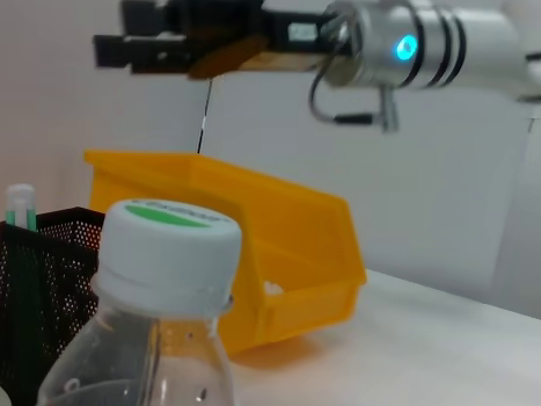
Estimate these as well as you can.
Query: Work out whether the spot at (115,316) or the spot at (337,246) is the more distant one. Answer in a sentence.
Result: The spot at (337,246), it's more distant.
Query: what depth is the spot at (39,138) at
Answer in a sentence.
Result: It's about 26.4 in away.
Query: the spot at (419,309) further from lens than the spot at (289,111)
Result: no
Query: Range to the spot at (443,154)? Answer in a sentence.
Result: The spot at (443,154) sits about 34.8 in away.
